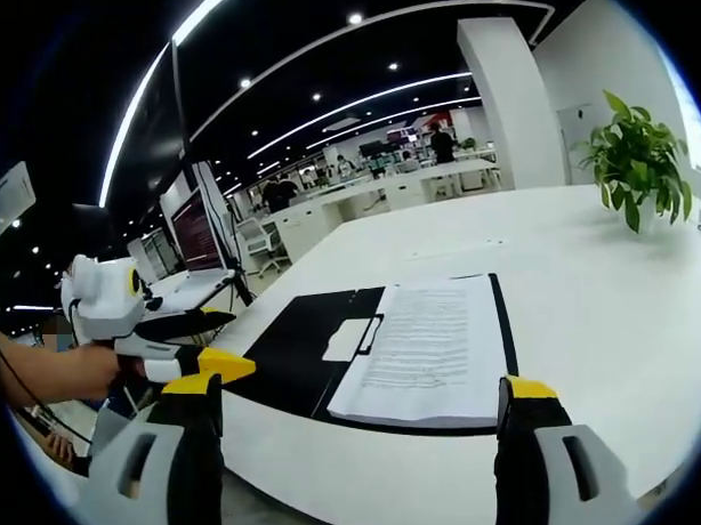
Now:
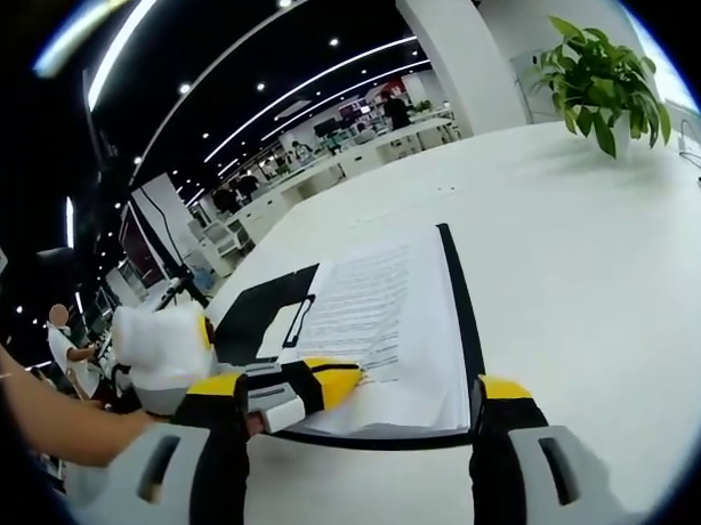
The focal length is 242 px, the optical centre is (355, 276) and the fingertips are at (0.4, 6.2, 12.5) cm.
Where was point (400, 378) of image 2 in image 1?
[464, 384]
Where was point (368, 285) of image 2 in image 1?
[431, 313]
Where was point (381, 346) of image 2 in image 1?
[448, 361]
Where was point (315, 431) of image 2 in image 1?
[382, 419]
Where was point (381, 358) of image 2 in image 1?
[449, 370]
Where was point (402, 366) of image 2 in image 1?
[465, 376]
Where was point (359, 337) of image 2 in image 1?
[427, 351]
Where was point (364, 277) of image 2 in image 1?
[427, 306]
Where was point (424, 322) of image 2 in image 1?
[480, 348]
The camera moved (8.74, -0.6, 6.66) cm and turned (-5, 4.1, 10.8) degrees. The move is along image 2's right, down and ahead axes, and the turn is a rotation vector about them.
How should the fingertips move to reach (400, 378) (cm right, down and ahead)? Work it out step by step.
Match in image 1: (464, 384)
Lens distortion: too large to triangulate
Estimated depth ≈ 18.4 cm
Right of the camera ≈ 3.7 cm
Down from the camera ≈ 8.3 cm
From the fingertips = (right, down, depth) - fingertips = (3.7, 8.3, 18.4) - (0.4, 6.2, 12.5) = (3.3, 2.1, 5.9) cm
Between the fingers? no
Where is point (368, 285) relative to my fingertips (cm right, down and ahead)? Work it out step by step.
Match in image 1: (431, 313)
Lens distortion: too large to triangulate
Estimated depth ≈ 31.4 cm
Right of the camera = (x - centre x) * depth / focal length = (368 - 355) * 31.4 / 242 = 1.7 cm
Down from the camera = (y - centre y) * depth / focal length = (285 - 276) * 31.4 / 242 = 1.2 cm
From the fingertips = (right, down, depth) - fingertips = (1.7, 1.2, 31.4) - (0.4, 6.2, 12.5) = (1.3, -5.0, 18.9) cm
Between the fingers? no
